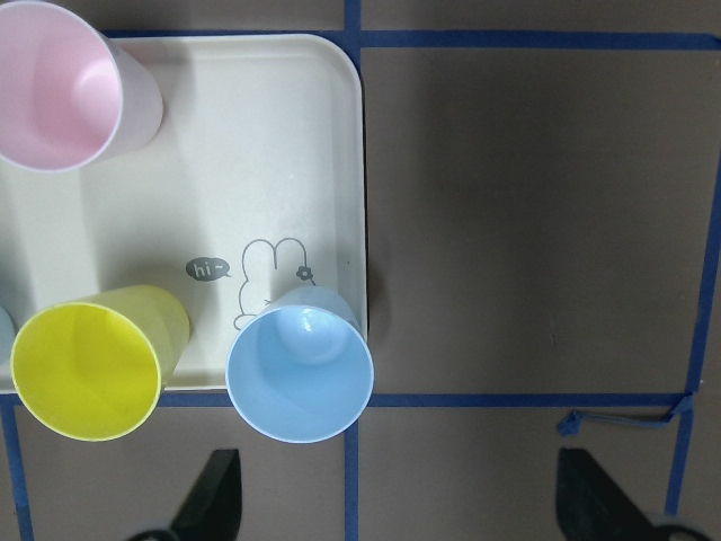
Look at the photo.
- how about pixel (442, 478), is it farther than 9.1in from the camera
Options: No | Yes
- Yes
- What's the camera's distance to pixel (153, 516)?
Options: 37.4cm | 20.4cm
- 37.4cm
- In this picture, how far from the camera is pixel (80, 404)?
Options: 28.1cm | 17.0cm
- 28.1cm
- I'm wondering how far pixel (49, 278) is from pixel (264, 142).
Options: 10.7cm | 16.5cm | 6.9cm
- 16.5cm
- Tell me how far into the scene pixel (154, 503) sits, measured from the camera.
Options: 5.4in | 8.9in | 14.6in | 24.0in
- 14.6in
